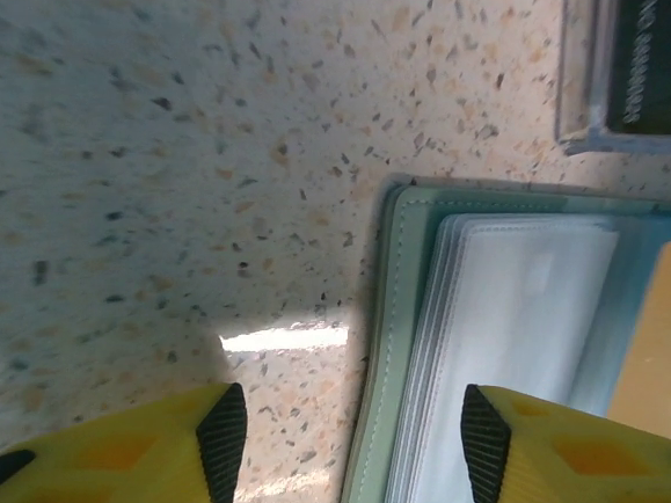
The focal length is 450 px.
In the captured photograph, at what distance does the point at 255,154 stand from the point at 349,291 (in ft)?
0.129

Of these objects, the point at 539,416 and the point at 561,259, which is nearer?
the point at 539,416

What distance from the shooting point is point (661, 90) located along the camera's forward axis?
0.104 m

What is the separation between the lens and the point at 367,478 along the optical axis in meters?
0.129

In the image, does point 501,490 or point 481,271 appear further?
point 481,271

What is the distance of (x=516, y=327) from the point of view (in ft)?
0.432

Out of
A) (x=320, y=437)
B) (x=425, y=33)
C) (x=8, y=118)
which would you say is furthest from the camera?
(x=320, y=437)

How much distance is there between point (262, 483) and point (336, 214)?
0.232ft

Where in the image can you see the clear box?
(643, 56)

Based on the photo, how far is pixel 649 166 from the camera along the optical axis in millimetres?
142

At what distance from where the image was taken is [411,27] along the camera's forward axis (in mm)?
92

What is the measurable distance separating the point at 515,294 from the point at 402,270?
0.126ft

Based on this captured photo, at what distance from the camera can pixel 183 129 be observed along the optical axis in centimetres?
8.0

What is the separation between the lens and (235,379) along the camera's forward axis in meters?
0.102

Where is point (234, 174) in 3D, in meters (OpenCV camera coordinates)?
(-0.019, -0.015, 0.087)

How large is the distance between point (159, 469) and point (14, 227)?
46mm

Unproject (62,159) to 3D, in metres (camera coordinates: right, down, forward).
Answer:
(-0.045, -0.015, 0.074)

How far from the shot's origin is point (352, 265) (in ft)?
0.345
